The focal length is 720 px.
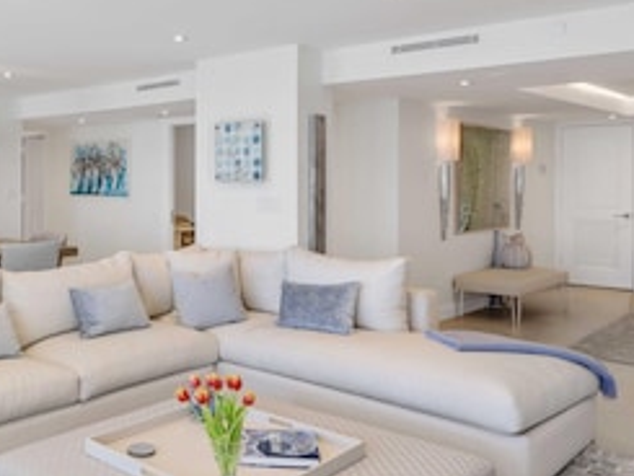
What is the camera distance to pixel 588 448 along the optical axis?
425 centimetres

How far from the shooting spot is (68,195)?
32.9ft

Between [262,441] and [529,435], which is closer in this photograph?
[262,441]

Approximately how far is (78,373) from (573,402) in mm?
2369

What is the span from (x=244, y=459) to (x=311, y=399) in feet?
4.76

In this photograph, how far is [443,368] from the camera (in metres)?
3.81

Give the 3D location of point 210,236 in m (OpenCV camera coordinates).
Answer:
(-0.93, -0.02, 6.14)

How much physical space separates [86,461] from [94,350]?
4.00 ft

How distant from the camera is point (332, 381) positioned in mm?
4065

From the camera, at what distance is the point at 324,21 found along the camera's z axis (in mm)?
4797

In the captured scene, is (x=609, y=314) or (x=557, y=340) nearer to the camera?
(x=557, y=340)

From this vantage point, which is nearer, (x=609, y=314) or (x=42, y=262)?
(x=42, y=262)

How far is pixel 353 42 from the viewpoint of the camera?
5.57 metres

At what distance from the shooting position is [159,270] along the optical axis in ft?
15.7

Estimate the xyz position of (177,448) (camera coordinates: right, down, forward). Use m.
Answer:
(-0.55, 0.79, 2.78)

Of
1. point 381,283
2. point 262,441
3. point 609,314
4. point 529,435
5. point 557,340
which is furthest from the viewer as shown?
point 609,314

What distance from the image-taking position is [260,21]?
470cm

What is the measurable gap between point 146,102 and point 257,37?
2347mm

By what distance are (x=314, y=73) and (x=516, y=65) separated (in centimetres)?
142

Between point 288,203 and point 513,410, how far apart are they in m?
2.61

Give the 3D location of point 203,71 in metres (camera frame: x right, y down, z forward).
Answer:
(-0.99, -1.43, 6.05)

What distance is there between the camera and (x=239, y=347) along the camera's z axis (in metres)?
4.40

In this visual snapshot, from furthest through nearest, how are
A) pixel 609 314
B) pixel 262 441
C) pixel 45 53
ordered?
pixel 609 314 → pixel 45 53 → pixel 262 441
